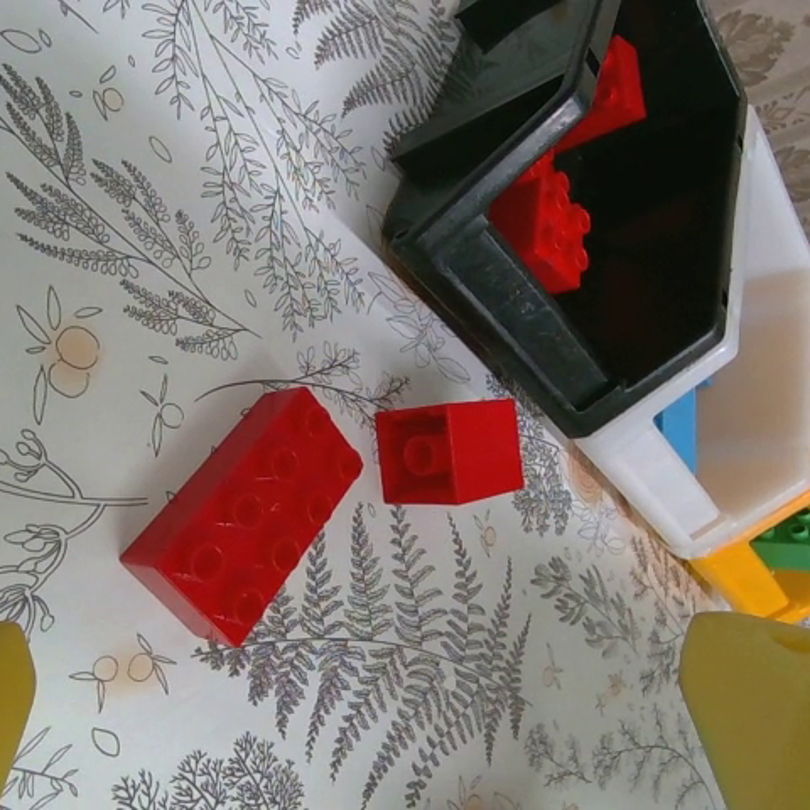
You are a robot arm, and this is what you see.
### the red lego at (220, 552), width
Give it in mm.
Approximately 35 mm.

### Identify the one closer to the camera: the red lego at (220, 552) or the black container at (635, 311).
The red lego.

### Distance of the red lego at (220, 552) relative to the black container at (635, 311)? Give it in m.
Approximately 0.197 m.

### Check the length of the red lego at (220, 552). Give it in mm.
Approximately 64 mm.

